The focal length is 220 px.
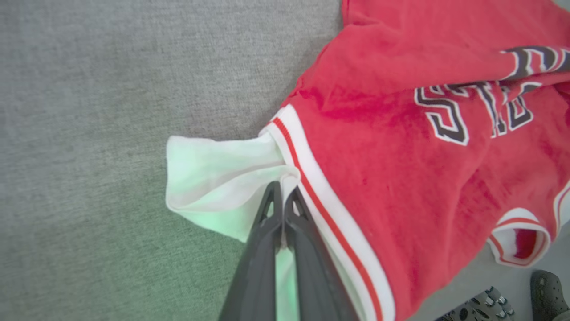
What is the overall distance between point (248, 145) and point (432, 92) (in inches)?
5.16

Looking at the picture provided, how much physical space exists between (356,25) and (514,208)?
0.615 feet

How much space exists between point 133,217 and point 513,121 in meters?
0.28

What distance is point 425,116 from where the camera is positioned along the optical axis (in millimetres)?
140

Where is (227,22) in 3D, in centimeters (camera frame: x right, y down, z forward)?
(-3.1, -7.5, 12.5)

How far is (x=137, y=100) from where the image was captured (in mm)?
108

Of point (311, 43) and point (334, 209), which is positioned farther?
point (311, 43)

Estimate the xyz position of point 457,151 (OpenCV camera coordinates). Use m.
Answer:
(0.117, 0.000, 0.141)

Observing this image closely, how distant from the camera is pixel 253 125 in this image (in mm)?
120

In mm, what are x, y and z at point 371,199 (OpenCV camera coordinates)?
(49, 26, 119)

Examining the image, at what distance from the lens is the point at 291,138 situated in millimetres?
109

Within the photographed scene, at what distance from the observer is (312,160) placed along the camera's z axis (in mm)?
111

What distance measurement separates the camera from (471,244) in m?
0.14

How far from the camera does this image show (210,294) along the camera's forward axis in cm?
11.1

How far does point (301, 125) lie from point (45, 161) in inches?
4.76

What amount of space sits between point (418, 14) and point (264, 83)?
0.426 ft

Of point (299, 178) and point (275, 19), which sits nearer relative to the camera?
point (299, 178)

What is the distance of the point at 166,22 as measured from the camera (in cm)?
11.7

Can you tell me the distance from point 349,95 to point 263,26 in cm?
6.6

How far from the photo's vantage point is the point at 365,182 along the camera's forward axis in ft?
0.39
